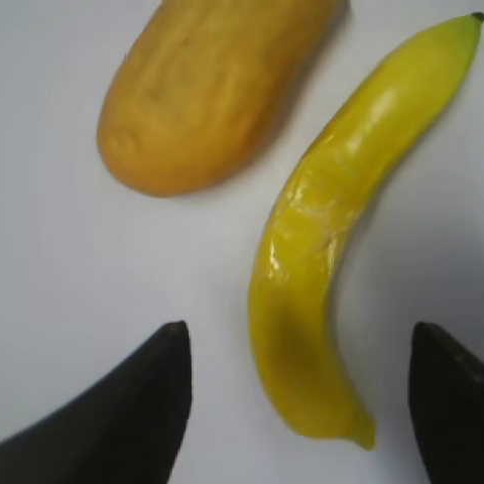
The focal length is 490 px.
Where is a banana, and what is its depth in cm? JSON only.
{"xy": [318, 242], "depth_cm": 18.0}
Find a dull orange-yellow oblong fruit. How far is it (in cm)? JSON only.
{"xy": [207, 91], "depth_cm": 16.1}
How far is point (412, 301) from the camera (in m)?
0.198
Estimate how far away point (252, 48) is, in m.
0.161
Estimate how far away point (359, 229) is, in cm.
19.7
